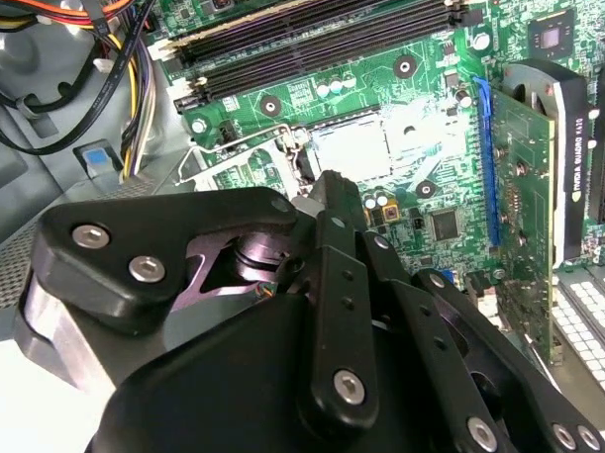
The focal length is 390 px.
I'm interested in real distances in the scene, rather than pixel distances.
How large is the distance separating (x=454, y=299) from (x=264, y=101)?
152 mm

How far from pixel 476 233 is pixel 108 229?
0.777ft

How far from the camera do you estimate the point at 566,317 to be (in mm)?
241

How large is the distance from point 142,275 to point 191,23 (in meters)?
0.173

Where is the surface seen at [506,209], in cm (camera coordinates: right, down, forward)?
(11.3, -1.0, 21.5)

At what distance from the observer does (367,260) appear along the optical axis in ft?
0.381

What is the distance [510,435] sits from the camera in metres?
0.086

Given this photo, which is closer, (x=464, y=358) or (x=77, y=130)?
(x=464, y=358)

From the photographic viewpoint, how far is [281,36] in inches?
7.70

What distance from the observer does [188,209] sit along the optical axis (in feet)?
0.304

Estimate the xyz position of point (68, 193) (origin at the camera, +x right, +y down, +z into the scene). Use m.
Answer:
(-0.146, -0.021, 0.245)

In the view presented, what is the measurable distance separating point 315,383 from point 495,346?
0.201 ft

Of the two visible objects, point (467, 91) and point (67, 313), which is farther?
point (467, 91)

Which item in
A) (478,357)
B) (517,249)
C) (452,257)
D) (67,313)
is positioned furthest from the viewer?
(452,257)

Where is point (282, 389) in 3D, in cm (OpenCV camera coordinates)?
(-0.3, 2.7, 6.6)

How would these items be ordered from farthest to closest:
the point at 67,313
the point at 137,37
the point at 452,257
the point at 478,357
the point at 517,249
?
1. the point at 452,257
2. the point at 517,249
3. the point at 137,37
4. the point at 478,357
5. the point at 67,313

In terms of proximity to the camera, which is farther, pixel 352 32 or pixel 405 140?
pixel 405 140

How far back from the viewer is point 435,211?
0.249 metres

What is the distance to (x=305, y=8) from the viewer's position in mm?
186

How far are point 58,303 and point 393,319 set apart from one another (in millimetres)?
71

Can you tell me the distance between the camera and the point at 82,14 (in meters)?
0.160

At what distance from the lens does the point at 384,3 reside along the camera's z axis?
7.38 inches

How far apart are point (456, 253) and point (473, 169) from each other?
6.2 centimetres
